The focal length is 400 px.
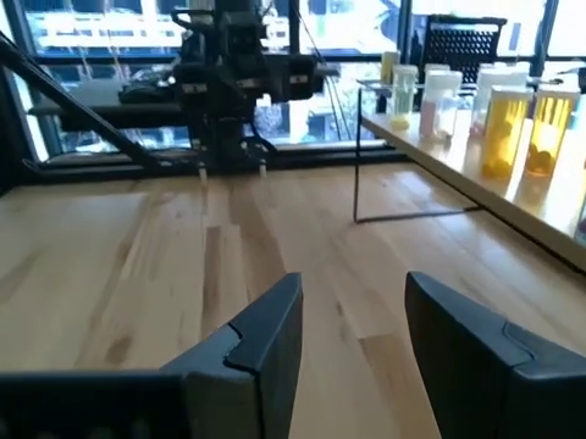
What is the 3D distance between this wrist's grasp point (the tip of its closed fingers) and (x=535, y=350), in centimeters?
5.2

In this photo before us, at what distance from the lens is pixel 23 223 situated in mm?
554

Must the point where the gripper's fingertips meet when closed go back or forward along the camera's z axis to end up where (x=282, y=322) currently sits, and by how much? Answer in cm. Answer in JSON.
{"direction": "back", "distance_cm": 3.3}

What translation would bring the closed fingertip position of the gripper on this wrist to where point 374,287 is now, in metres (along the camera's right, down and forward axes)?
(0.066, 0.052, 0.300)

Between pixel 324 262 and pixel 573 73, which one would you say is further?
pixel 573 73

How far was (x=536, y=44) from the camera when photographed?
3.503 m

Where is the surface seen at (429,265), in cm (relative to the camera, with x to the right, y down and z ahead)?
(15.7, 5.3, 44.6)

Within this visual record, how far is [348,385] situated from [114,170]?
58.2 centimetres

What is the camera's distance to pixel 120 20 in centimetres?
307.8

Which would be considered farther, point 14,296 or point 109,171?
point 109,171

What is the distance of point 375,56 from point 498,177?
355.6 centimetres

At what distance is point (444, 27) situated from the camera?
2106 millimetres

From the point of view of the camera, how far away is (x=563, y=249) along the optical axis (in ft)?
0.643

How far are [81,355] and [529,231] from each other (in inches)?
13.44

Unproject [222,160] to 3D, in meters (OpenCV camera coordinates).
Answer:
(-0.124, -0.106, 0.724)

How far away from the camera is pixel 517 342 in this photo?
0.064m

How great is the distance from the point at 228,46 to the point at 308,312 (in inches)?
14.82

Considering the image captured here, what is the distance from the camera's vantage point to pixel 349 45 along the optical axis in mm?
3446

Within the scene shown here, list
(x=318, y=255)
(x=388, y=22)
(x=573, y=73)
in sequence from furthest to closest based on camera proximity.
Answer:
(x=388, y=22) → (x=573, y=73) → (x=318, y=255)

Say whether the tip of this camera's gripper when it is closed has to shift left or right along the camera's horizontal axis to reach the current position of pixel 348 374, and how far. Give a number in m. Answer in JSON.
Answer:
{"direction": "right", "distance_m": 0.025}

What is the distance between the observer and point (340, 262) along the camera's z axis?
452 mm

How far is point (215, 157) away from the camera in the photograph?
732 millimetres

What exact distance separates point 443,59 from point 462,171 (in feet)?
7.242

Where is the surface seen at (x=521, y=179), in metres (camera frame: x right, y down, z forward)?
(0.164, -0.028, 0.270)

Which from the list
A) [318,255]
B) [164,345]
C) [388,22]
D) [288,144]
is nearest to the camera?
[164,345]

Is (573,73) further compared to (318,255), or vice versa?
(573,73)

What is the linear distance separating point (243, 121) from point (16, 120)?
360mm
